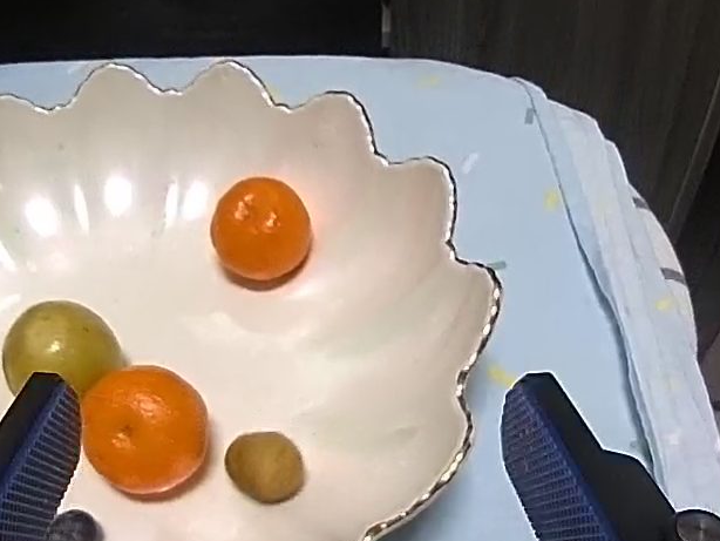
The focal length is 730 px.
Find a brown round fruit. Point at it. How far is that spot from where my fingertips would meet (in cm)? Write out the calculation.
Where the fingertips would meet: at (296, 388), depth: about 12.9 cm
Brown round fruit: at (264, 464), depth: about 23.7 cm
Forward = object depth - fingertip depth = 23.7 - 12.9 = 10.8 cm
Right of the fingertips: about -1.0 cm
Down from the fingertips: about 5.8 cm
Straight-line distance = sqrt(forward^2 + right^2 + down^2) = sqrt(10.8^2 + (-1.0)^2 + 5.8^2) = 12.3 cm
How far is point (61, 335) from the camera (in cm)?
25.3
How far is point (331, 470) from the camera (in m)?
0.240
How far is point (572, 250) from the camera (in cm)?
32.4
